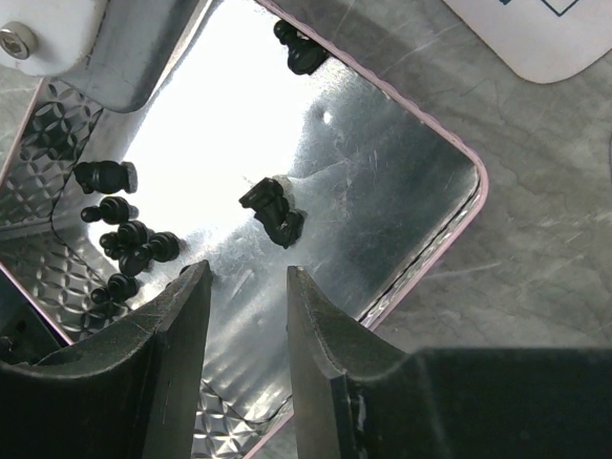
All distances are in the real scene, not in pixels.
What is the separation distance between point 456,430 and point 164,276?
225 millimetres

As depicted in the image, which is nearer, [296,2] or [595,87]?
[595,87]

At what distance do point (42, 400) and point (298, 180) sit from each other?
172mm

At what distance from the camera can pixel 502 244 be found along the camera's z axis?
190 mm

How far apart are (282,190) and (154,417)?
0.145 meters

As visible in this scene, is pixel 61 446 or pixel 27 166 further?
pixel 27 166

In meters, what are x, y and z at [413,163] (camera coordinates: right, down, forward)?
(0.043, -0.027, 0.191)

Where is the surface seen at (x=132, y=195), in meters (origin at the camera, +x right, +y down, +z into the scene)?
(-0.093, -0.018, 0.237)

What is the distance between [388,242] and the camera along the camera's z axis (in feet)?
0.657

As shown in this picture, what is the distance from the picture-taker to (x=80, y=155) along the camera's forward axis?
0.795ft

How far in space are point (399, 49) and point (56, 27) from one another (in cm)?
15.3

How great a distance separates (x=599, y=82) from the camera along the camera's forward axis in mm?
171

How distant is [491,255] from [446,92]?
0.068 meters

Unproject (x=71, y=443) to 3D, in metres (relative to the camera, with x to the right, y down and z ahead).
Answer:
(-0.026, 0.024, 0.049)

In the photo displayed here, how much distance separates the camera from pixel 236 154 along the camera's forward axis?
8.46 inches

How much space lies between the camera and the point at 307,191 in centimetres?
20.7

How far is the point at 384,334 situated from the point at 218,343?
86 millimetres

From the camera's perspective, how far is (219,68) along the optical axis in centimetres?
21.0

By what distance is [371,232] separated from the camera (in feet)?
0.663

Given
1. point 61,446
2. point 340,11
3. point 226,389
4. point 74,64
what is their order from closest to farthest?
point 61,446 → point 74,64 → point 340,11 → point 226,389

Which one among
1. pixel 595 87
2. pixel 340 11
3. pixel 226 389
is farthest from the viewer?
pixel 226 389

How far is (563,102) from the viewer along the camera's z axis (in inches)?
6.91

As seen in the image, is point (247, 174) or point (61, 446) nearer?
point (61, 446)
